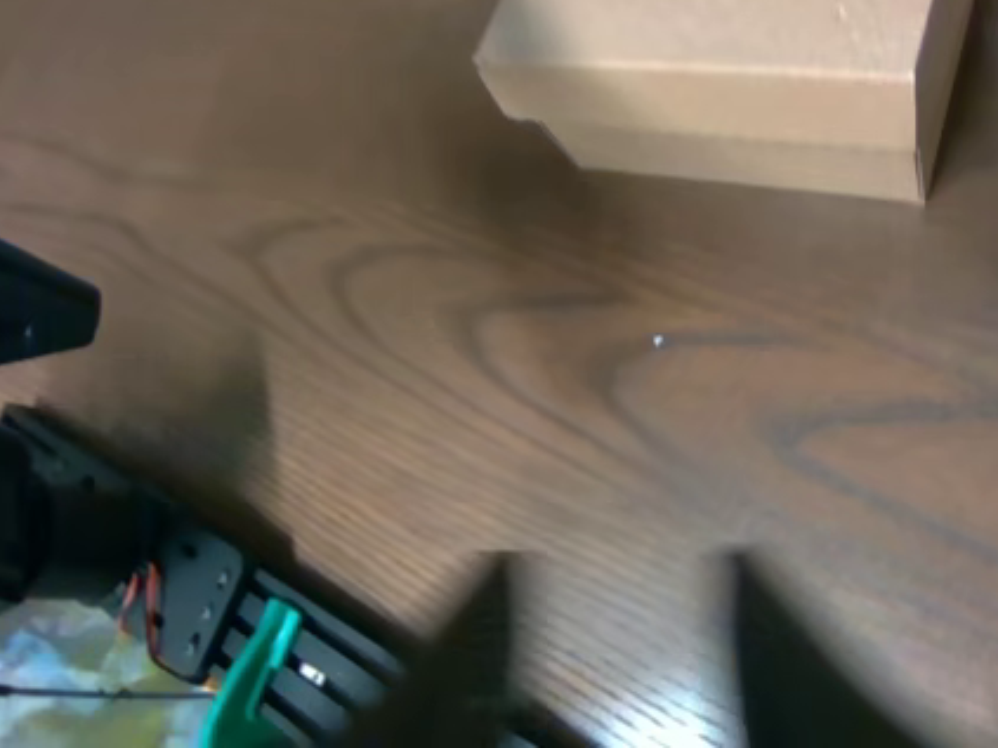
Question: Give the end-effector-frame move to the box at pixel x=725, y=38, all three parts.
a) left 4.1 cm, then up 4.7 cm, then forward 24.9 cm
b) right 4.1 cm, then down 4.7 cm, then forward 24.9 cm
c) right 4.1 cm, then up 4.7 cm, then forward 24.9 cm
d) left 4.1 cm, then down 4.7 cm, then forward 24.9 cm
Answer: c) right 4.1 cm, then up 4.7 cm, then forward 24.9 cm

